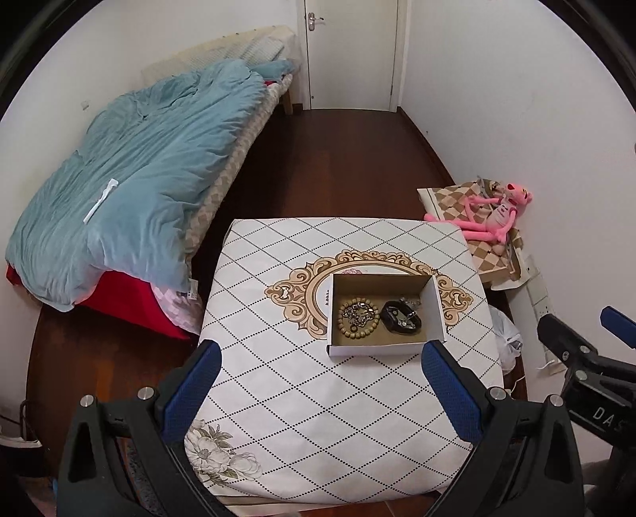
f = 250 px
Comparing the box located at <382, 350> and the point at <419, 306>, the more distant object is the point at <419, 306>.
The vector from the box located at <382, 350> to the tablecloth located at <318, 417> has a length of 15 centimetres.
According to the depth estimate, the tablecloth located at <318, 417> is 33 centimetres from the camera.
